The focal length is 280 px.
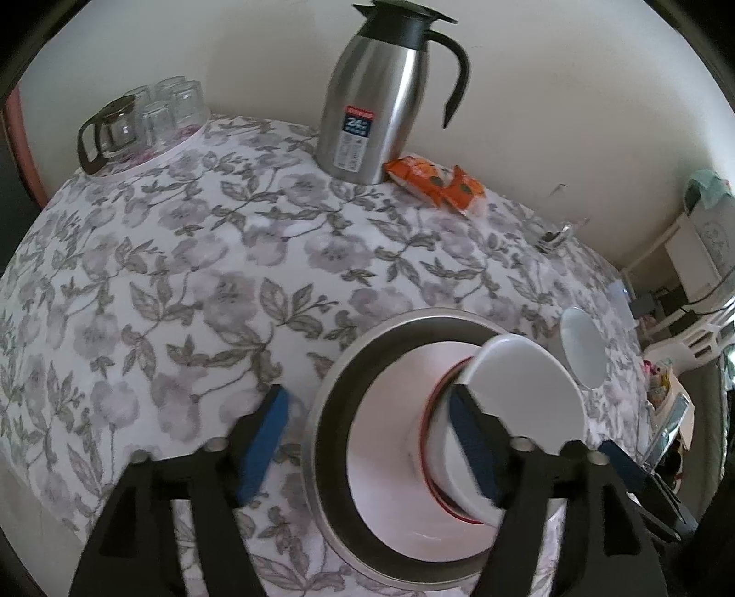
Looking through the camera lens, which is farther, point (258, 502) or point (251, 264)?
point (251, 264)

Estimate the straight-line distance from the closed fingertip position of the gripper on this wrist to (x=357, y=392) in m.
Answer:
0.06

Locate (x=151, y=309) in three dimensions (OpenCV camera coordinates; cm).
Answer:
(-21.9, -0.6, 22.6)

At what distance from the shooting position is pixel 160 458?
0.568ft

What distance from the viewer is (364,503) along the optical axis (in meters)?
0.16

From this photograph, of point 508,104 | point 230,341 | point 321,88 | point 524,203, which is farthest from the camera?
point 524,203

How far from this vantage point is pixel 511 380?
16.1cm

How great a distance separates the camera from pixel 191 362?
0.22m

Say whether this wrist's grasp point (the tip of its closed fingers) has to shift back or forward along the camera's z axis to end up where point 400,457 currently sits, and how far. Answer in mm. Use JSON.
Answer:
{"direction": "forward", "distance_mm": 53}

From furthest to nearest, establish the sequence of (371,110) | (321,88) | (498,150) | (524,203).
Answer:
(524,203)
(498,150)
(321,88)
(371,110)

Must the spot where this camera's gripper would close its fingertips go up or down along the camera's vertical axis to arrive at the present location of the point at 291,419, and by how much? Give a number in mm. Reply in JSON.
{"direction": "down", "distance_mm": 54}

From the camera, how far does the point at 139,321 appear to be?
0.22m

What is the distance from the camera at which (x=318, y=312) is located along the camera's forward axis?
273mm

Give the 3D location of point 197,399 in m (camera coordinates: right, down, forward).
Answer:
(-0.147, 0.073, 0.207)

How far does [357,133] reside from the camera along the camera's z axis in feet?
0.99

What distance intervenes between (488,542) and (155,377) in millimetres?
318

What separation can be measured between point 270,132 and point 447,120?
302 mm

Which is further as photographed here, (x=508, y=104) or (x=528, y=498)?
(x=508, y=104)

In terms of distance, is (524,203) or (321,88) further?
(524,203)

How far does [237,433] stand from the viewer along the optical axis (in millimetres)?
77

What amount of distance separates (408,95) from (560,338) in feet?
1.14

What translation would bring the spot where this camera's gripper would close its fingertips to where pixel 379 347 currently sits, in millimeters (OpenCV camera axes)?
(10, -11, 77)

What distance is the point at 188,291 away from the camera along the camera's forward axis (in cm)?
24.5

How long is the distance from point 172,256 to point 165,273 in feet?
0.08

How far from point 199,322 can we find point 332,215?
0.20 meters

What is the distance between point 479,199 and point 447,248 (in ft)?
0.34

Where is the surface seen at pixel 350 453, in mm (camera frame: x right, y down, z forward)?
(-10, 90, 169)
